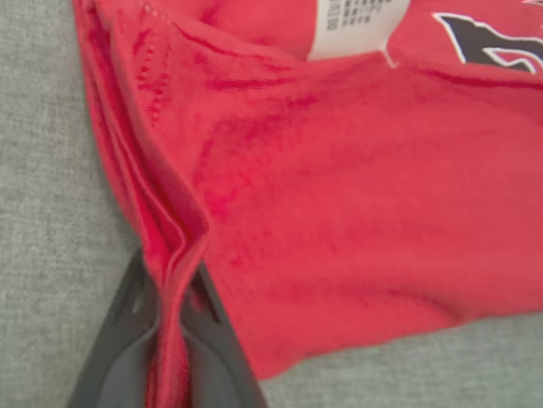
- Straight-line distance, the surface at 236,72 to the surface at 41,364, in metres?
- about 0.081 metres
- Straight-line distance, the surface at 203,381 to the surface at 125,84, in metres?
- about 0.066 metres
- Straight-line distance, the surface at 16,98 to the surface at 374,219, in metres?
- about 0.090 metres
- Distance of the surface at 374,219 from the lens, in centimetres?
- about 11.7 centimetres
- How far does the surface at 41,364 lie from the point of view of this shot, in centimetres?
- about 6.9 centimetres
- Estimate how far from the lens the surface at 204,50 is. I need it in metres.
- about 0.108 metres
